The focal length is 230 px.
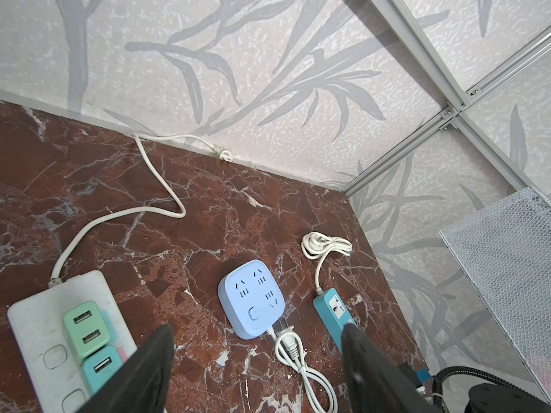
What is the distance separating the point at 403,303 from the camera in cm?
72.9

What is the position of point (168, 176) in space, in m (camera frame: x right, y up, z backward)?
(-0.201, 0.053, -0.419)

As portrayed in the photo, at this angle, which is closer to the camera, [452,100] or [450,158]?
[452,100]

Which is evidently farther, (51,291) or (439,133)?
(439,133)

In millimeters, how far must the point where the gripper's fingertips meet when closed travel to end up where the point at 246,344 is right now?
302

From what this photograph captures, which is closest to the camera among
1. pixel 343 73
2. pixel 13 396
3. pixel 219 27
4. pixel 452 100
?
pixel 13 396

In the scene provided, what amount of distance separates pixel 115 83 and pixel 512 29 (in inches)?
31.92

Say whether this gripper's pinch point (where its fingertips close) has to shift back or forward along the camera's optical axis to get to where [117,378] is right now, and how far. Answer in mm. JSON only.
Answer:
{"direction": "back", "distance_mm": 31}

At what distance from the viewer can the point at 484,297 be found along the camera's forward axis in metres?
0.529

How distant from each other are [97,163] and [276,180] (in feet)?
1.312

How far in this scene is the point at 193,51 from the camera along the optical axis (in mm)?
375

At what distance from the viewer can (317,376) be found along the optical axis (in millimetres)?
400

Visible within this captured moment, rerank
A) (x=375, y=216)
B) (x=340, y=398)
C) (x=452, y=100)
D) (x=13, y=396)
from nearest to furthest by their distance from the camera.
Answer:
(x=13, y=396) → (x=340, y=398) → (x=452, y=100) → (x=375, y=216)

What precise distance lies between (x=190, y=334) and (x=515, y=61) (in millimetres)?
881

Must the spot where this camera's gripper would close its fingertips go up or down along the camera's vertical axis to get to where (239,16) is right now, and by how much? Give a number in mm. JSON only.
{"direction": "up", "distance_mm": 330}

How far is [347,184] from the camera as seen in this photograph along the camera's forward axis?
878 mm

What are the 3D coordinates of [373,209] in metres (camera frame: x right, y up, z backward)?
(0.336, -0.008, -0.832)

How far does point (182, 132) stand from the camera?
0.491 m

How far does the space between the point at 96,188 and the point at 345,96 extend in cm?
53.3

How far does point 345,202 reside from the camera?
2.676 feet

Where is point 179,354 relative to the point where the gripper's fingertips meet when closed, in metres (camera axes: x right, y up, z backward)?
(-0.117, -0.128, -0.197)

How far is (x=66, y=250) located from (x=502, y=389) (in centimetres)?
55.8

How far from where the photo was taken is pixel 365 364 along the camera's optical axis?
0.077 metres

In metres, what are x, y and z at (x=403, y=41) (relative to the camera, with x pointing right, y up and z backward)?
(0.227, 0.279, -0.435)

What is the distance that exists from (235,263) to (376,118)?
522 millimetres

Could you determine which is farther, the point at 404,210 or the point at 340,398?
the point at 404,210

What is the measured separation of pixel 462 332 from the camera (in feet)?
2.075
